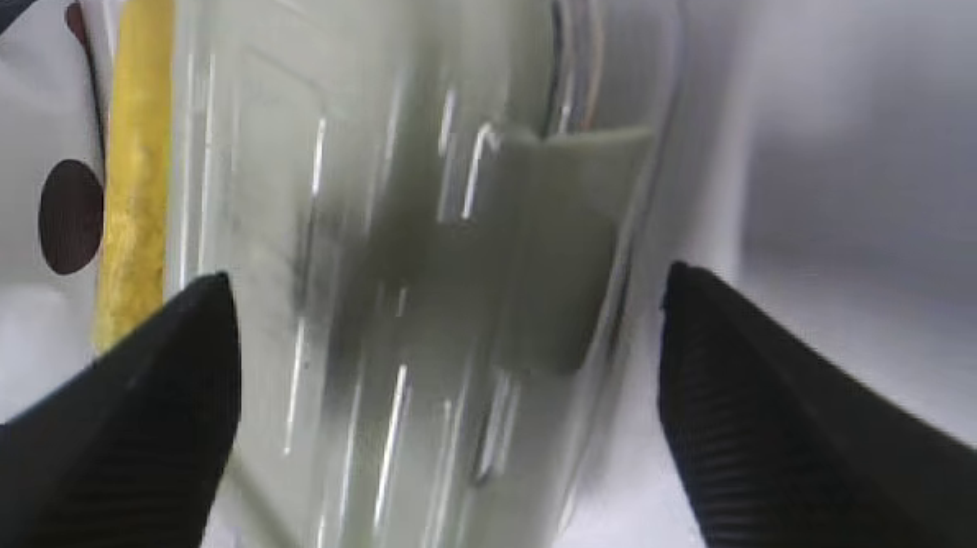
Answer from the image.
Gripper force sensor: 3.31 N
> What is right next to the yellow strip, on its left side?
A white surface with a dark brown oval spot is just left of the yellow strip.
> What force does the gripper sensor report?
3.31 N
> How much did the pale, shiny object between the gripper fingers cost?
I can't tell its price from the photo.
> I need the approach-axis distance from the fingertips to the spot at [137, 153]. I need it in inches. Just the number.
6
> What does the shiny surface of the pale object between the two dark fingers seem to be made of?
Clear or translucent plastic
